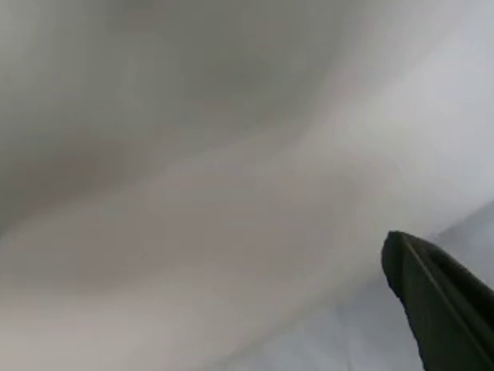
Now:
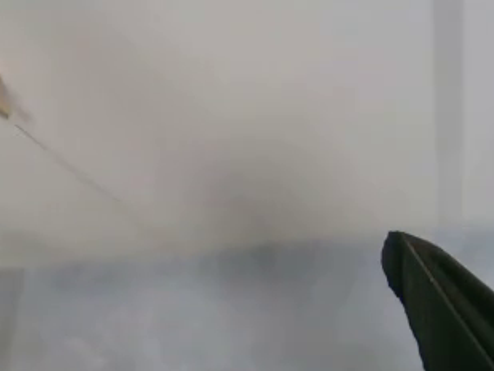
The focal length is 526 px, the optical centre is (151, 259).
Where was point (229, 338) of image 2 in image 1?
[288, 327]
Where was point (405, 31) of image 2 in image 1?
out of view
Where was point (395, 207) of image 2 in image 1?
out of view
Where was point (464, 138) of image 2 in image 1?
out of view
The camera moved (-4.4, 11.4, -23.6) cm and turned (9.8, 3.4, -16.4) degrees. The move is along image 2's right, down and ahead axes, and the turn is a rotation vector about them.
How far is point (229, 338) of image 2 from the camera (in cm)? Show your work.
Match in image 1: (288, 327)
Lens distortion: small
Without the rotation = (288, 327) rotated by (-9.8, -3.4, 16.4) degrees = (222, 452)
Parallax in y = 452 - 338 = 114 px
Pixels from centre = 452 - 259 = 193 px
Depth = (focal length * move down - pixels from centre * move ahead) / parallax = (526 * 11.4 - 193 * (-23.6)) / 114 = (5996.4 - (-4554.8)) / 114 = 10551.2 / 114 = 92.6 cm
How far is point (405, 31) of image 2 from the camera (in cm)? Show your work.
Match in image 1: out of view, so can't triangulate
Depth by eye ~ 35.4 cm
